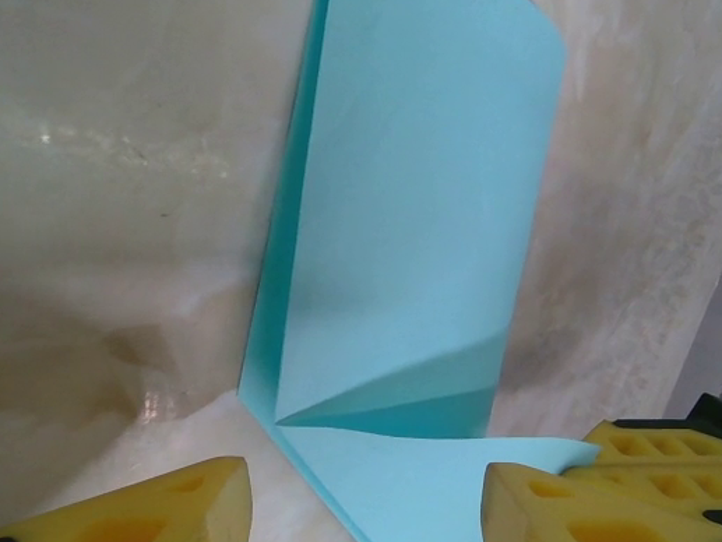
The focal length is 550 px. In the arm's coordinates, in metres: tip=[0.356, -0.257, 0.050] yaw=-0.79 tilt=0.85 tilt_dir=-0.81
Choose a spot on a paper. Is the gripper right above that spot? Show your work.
Paper: at (414, 228)
Going straight down, the gripper lands at: (245, 405)
Offset right in the picture ≈ 0.052 m
Offset up in the picture ≈ 0.025 m
Picture right, in the arm's axes = (cos(yaw), sin(yaw)) = (cos(-0.79), sin(-0.79)) = (0.704, -0.710)
Picture up, in the arm's axes = (-sin(yaw), cos(yaw)) = (0.710, 0.704)
Move = offset right × picture right + offset up × picture up = 0.052 × (0.704, -0.710) + 0.025 × (0.710, 0.704) = (0.054, -0.019) m
New position = tip + move = (0.356, -0.257) + (0.054, -0.019) = (0.410, -0.276) m
Length of the move = √(0.054² + (-0.019)²) = 0.057 m
Lined up (within 0.02 m)? 0.057 ≥ 0.02, so no
